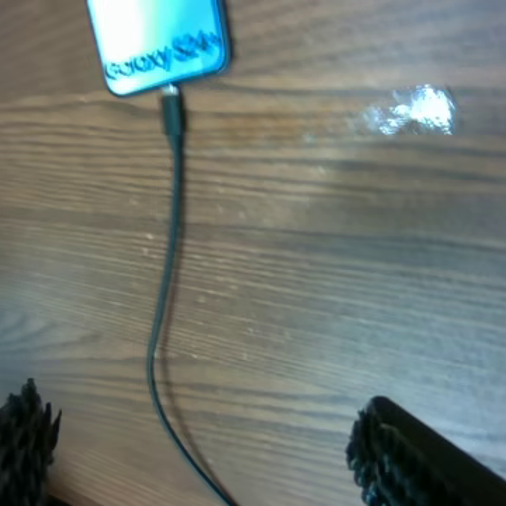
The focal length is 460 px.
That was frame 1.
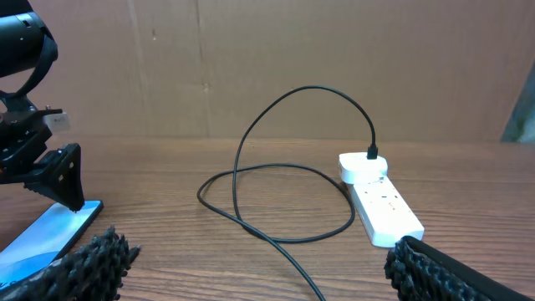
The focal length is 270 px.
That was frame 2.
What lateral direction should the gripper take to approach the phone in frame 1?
Left
